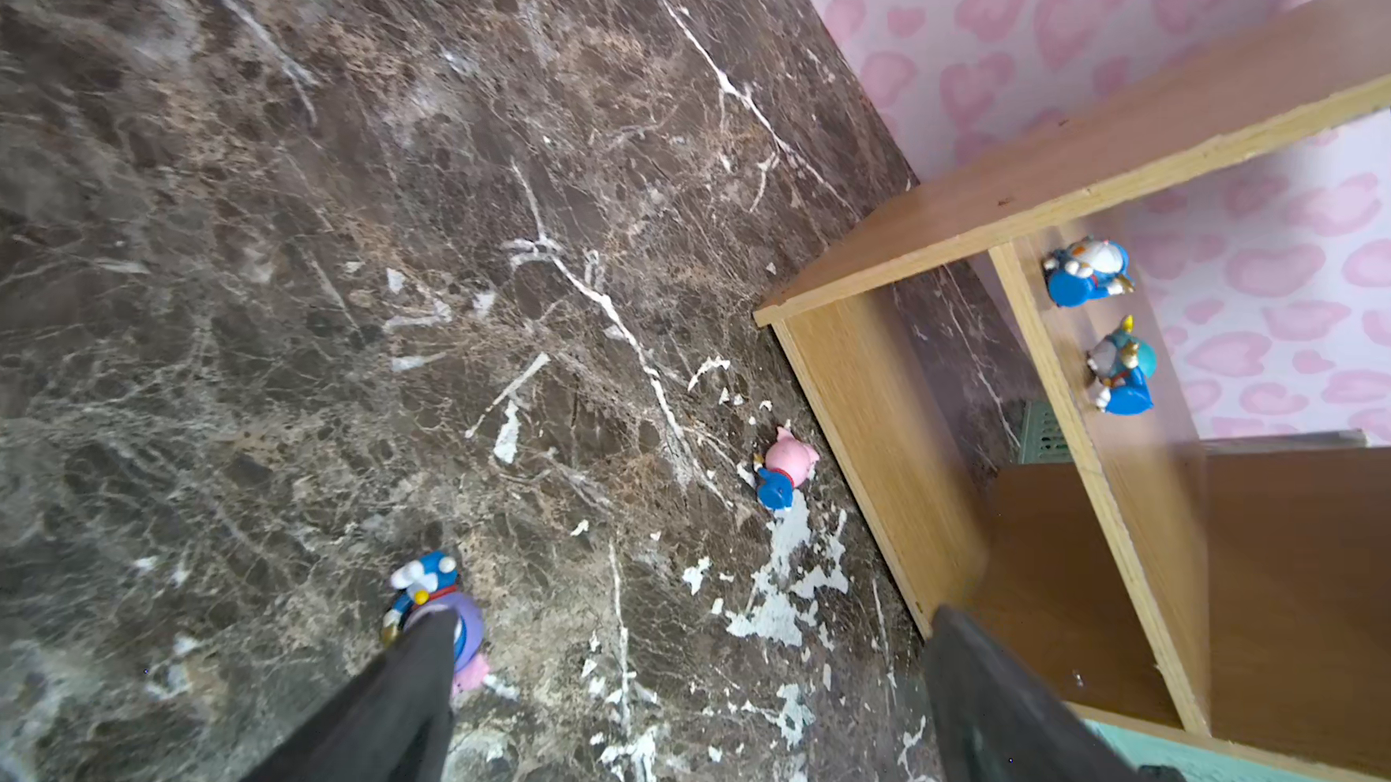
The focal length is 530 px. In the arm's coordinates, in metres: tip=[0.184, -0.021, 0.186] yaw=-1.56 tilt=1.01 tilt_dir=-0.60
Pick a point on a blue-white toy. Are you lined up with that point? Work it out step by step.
Blue-white toy: pixel (426, 586)
Where the gripper would land, going straight down: (425, 571)
Offset right in the image ~ 0.002 m
Offset up in the image ~ -0.006 m
Image right, in the arm's axes = (cos(yaw), sin(yaw)) = (cos(-1.56), sin(-1.56)) = (0.011, -1.000)
Image up, in the arm's axes = (-sin(yaw), cos(yaw)) = (1.000, 0.011)
Move = offset right * image right + offset up * image up = 0.002 * (0.011, -1.000) + (-0.006) * (1.000, 0.011) = (-0.006, -0.002) m
Goal = tip + move = (0.184, -0.021) + (-0.006, -0.002) = (0.178, -0.023) m
Distance to move = sqrt((-0.006)**2 + (-0.002)**2) = 0.006 m
Lined up (within 0.02 m)? 0.006 < 0.02, so yes
